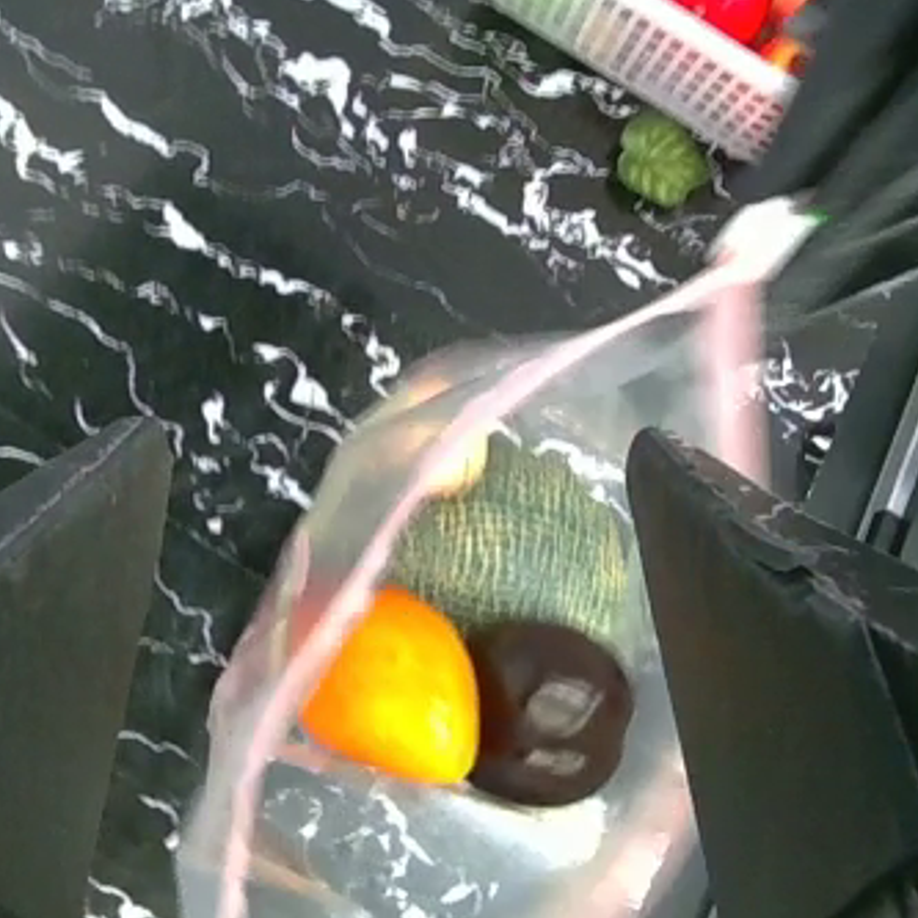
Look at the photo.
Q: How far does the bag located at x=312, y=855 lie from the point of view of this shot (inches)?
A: about 17.7 inches
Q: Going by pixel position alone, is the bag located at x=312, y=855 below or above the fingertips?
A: below
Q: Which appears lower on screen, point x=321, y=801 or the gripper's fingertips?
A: point x=321, y=801
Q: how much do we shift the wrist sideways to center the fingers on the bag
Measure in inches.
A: left: 1.6 inches
